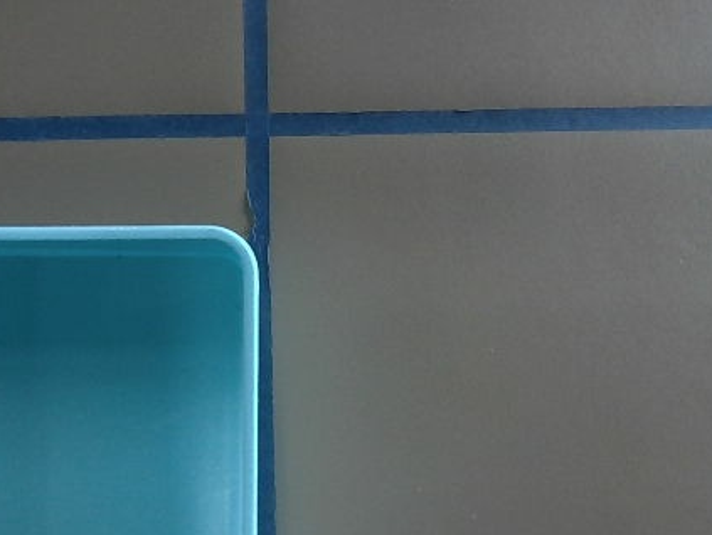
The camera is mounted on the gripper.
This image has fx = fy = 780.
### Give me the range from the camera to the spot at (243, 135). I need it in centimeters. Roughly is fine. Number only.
34

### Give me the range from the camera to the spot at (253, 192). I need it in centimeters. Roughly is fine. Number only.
34

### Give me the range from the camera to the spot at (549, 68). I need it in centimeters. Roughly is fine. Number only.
35

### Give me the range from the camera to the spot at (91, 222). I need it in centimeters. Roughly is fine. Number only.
34

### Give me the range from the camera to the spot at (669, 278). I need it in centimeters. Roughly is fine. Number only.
35

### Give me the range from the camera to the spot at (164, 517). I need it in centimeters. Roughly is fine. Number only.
34

